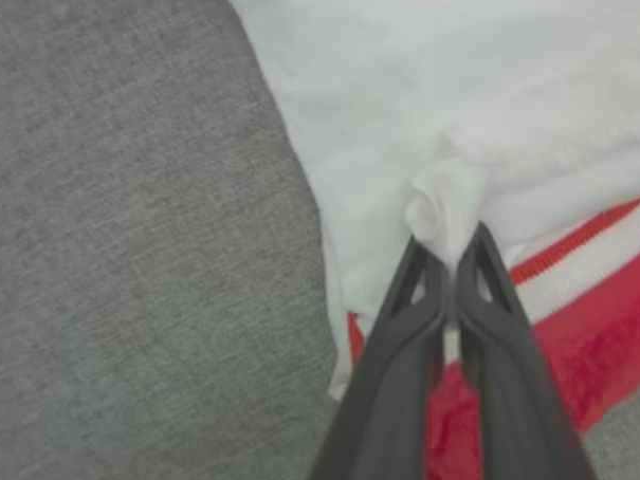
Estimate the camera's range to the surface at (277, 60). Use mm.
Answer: 107
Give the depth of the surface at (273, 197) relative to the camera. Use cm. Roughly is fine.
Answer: 12
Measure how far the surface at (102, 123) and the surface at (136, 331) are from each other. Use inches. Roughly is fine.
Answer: 2
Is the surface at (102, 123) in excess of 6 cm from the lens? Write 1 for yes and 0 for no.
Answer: 1
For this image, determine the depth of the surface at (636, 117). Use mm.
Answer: 88
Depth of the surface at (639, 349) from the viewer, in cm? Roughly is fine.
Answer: 11
